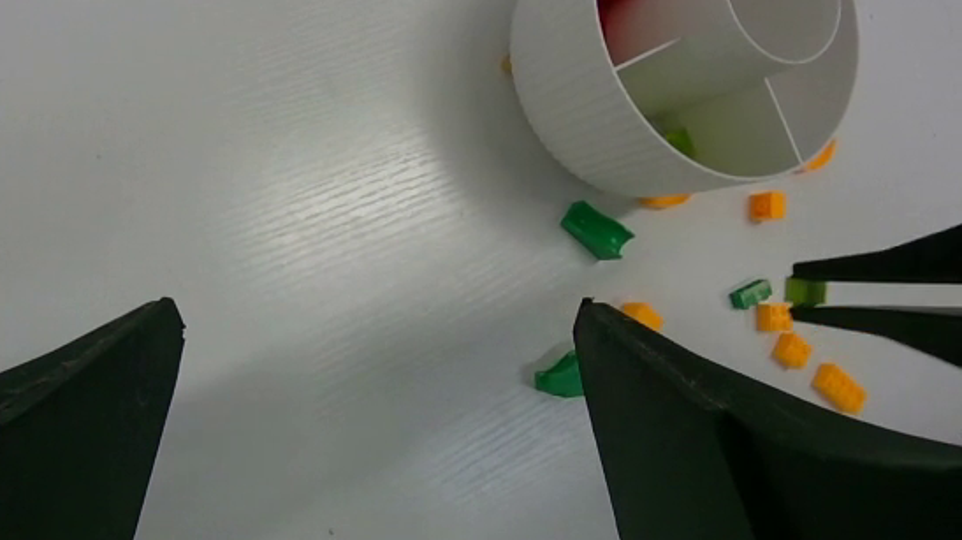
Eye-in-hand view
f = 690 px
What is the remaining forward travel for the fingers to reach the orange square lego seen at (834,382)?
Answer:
Something like 11 centimetres.
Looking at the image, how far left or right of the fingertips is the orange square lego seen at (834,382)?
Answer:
From here, 27 centimetres right.
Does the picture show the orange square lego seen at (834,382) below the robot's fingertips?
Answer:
Yes.
